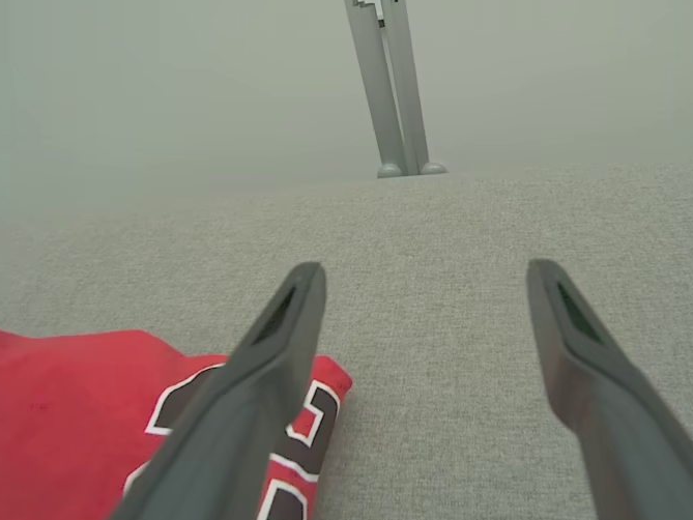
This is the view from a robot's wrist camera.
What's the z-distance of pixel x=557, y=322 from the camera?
85 mm
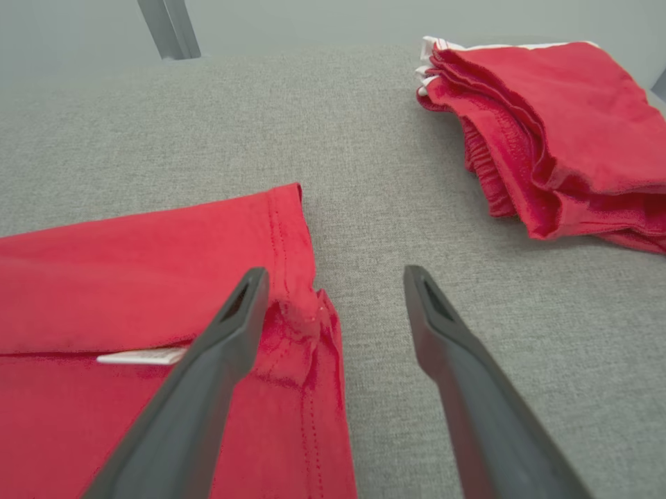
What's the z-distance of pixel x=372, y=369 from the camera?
151 mm
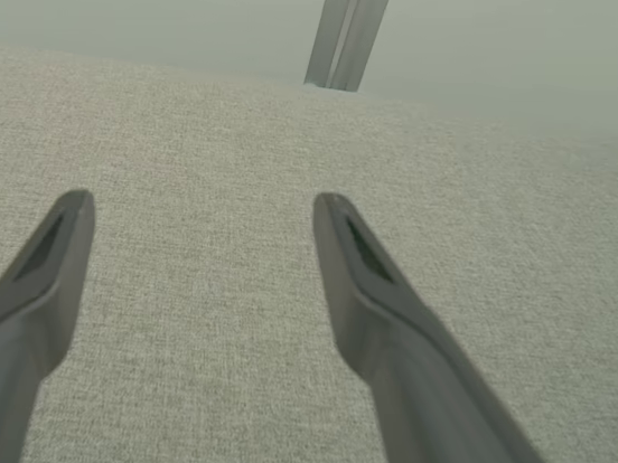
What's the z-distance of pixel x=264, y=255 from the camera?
266 mm
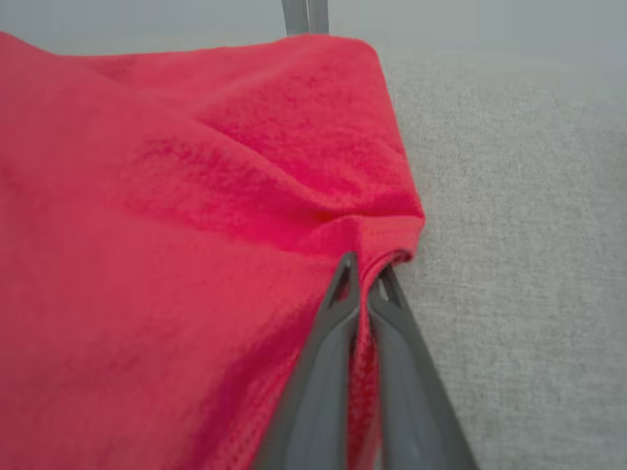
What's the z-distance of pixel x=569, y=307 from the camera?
112 mm
